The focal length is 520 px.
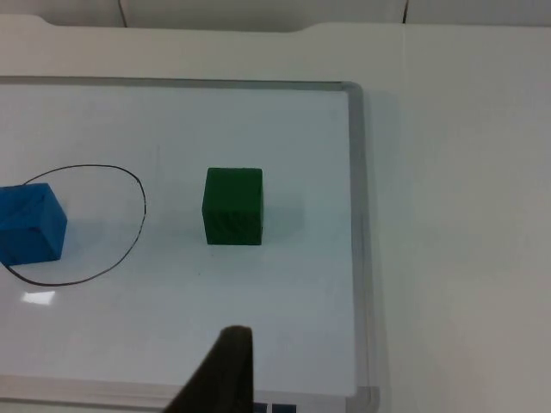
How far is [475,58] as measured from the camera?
0.651 meters

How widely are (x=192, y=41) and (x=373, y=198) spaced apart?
0.354 metres

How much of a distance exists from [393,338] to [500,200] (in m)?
0.186

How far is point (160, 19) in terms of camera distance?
757mm

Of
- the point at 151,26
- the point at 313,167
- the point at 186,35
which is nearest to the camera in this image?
the point at 313,167

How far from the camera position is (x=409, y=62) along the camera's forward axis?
2.134 feet

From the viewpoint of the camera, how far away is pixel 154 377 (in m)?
0.397

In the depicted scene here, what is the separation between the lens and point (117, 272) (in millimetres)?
460

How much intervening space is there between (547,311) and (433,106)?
268 mm

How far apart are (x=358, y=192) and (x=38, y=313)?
1.001 feet

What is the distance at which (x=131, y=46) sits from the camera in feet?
2.290

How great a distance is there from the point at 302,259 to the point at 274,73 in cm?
28.6

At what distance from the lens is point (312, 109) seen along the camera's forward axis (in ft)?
1.945

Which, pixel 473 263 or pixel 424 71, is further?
pixel 424 71

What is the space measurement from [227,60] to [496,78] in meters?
0.325

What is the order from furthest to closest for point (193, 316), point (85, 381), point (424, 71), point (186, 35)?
point (186, 35) > point (424, 71) > point (193, 316) > point (85, 381)

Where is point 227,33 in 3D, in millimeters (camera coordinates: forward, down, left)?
(709, -252, 63)

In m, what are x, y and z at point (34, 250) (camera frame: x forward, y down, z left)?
(0.453, 0.025, 0.205)

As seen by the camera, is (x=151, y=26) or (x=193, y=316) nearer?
(x=193, y=316)

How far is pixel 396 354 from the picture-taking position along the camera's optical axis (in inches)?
15.88

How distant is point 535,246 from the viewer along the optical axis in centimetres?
46.4

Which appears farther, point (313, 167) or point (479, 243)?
point (313, 167)

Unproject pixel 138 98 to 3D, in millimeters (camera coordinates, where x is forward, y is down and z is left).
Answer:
(618, -144, 160)
